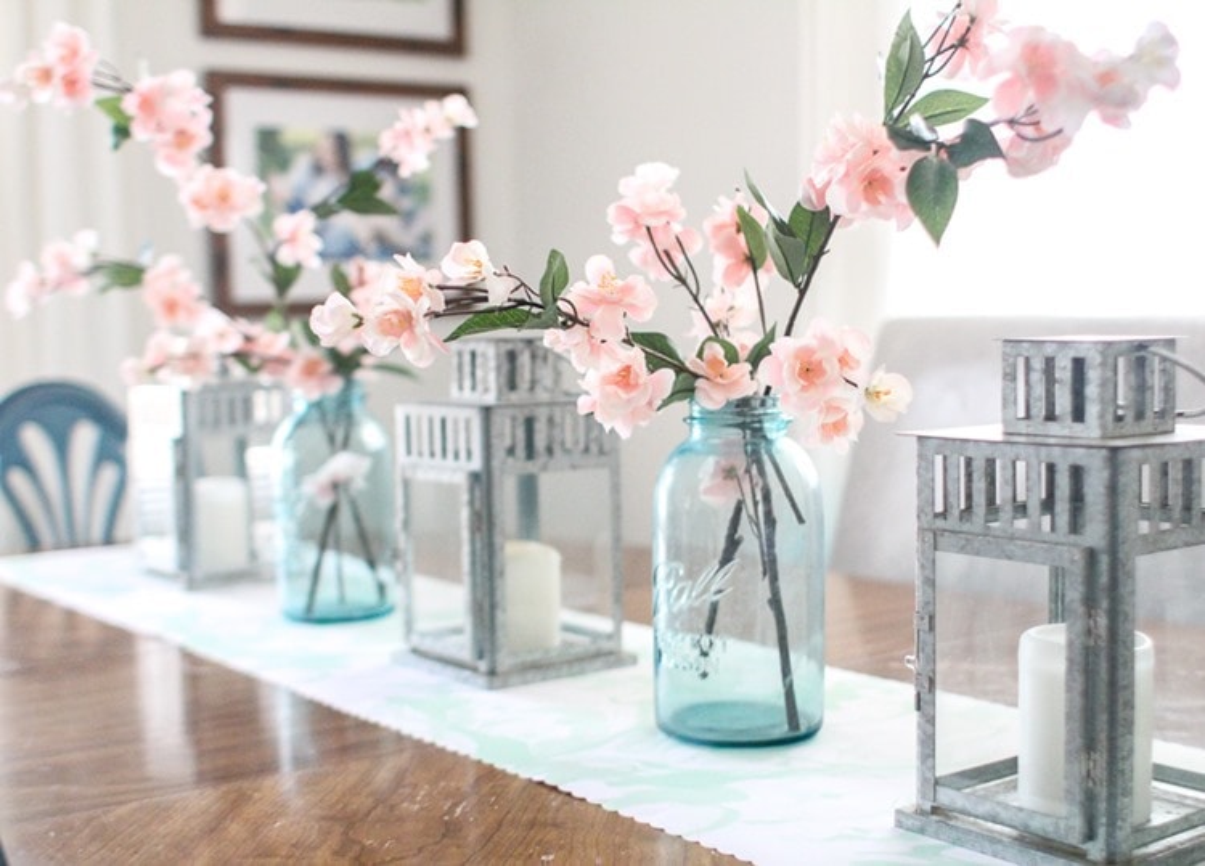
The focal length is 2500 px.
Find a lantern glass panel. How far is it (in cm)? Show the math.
Pixel: (982, 657)
Opposite edges: (966, 770), (988, 558)
Size in the image = √((988 − 966)² + (770 − 558)²) = 213 px
Real size ≈ 12.7 cm
Depth = focal length × real size ÷ size in the image = 2500 × 12.7 ÷ 213 = 149.1 cm
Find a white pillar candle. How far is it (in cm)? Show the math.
Pixel: (1053, 718)
Opposite edges: (1056, 624), (1064, 810)
Size in the image = √((1064 − 1056)² + (810 − 624)²) = 186 px
Real size ≈ 10.7 cm
Depth = focal length × real size ÷ size in the image = 2500 × 10.7 ÷ 186 = 143.8 cm
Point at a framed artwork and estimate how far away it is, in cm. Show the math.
Pixel: (318, 166)
Opposite edges: (212, 159), (466, 182)
Size in the image = √((466 − 212)² + (182 − 159)²) = 255 px
Real size ≈ 39.8 cm
Depth = focal length × real size ÷ size in the image = 2500 × 39.8 ÷ 255 = 390.2 cm
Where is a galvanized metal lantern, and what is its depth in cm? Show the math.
Pixel: (510, 521)
Opposite edges: (494, 338), (522, 682)
Size in the image = √((522 − 494)² + (682 − 338)²) = 345 px
Real size ≈ 26.8 cm
Depth = focal length × real size ÷ size in the image = 2500 × 26.8 ÷ 345 = 194.2 cm
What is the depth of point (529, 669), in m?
1.919
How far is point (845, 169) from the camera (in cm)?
146.8
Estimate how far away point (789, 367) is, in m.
1.562
